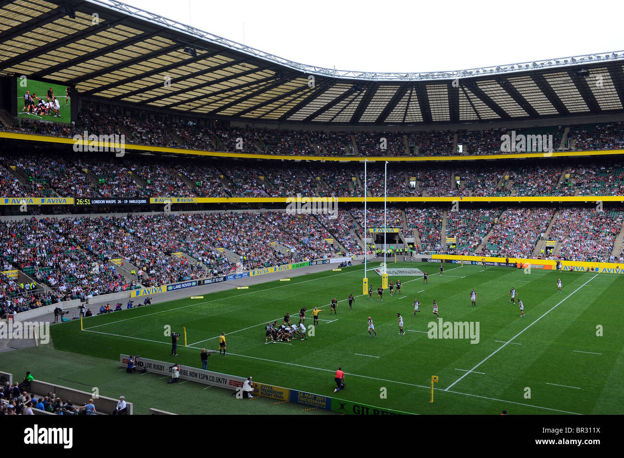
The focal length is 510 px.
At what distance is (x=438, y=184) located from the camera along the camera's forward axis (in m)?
79.8

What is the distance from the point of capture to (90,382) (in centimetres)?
2305

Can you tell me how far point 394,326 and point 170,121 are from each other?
45828mm

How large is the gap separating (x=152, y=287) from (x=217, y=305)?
8.91 meters

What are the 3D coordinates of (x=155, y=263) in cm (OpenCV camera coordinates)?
(-1545, 336, 5003)

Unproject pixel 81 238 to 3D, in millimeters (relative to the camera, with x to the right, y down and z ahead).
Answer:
(-21865, 865, 48125)

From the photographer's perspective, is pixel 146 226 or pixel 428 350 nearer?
pixel 428 350

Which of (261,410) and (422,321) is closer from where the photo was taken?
(261,410)

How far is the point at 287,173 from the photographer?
79938 mm

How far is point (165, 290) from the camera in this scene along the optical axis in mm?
47531

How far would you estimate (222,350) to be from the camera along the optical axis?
27.1 metres

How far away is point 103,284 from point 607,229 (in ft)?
195

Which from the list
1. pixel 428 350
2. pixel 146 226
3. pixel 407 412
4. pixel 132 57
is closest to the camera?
pixel 407 412

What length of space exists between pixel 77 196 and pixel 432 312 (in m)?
35.4

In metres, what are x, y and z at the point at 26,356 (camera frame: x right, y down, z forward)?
(-15.48, 6.92, 27.50)

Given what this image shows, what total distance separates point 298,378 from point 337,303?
58.9 ft

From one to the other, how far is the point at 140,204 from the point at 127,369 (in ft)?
112

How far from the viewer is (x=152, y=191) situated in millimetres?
58625

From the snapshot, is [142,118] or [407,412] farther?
[142,118]

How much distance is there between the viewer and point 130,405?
712 inches

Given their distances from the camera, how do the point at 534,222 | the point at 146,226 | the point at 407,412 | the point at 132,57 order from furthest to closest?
the point at 534,222, the point at 146,226, the point at 132,57, the point at 407,412

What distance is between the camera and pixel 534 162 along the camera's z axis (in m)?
76.6

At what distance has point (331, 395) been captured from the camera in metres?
21.1
